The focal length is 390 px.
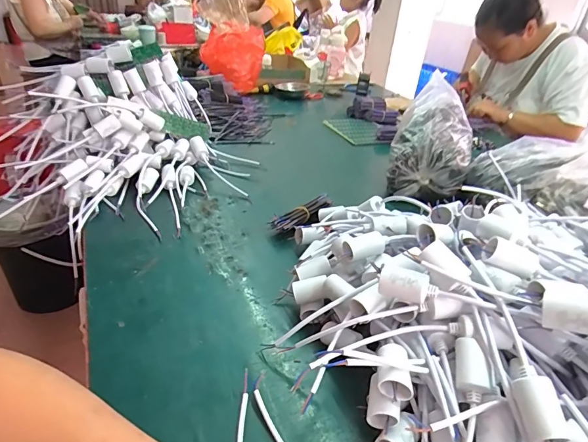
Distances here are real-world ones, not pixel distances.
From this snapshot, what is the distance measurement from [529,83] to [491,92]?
0.482 ft

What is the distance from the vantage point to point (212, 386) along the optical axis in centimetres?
39.1

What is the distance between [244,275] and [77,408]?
0.29 metres

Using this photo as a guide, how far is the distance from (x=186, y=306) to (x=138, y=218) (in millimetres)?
256

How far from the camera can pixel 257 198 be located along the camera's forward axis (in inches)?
30.80

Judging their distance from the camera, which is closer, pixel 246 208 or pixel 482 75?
pixel 246 208

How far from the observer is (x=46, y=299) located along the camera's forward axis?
4.747ft

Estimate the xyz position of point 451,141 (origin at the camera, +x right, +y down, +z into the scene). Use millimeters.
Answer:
(304, -152, 756)

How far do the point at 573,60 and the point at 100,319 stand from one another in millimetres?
1466

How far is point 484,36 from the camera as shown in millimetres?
1288

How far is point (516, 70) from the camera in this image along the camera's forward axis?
1380 millimetres

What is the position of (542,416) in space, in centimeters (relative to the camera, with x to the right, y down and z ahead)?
(17.7, 13.9, 27.2)

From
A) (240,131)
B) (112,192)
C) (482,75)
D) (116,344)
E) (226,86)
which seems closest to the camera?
(116,344)

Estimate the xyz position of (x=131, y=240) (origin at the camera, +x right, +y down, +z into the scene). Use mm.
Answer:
(-256, 31, 613)

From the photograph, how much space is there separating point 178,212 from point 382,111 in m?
0.85

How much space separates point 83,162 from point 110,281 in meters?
0.30

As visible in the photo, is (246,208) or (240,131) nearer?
(246,208)

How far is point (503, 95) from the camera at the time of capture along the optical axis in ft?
4.70

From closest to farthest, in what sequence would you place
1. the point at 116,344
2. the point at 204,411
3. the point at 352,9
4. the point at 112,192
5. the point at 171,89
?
the point at 204,411
the point at 116,344
the point at 112,192
the point at 171,89
the point at 352,9

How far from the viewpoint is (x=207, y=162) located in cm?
84.7

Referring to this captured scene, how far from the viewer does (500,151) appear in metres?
0.79

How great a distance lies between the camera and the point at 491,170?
0.75m
